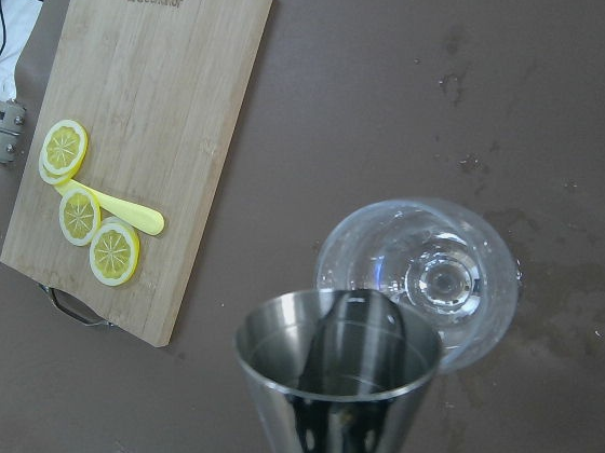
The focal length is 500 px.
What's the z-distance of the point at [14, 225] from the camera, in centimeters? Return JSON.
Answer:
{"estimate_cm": 53.9}
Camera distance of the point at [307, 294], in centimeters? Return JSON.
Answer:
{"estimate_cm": 18.9}
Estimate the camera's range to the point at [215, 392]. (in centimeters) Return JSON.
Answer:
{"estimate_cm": 43.7}
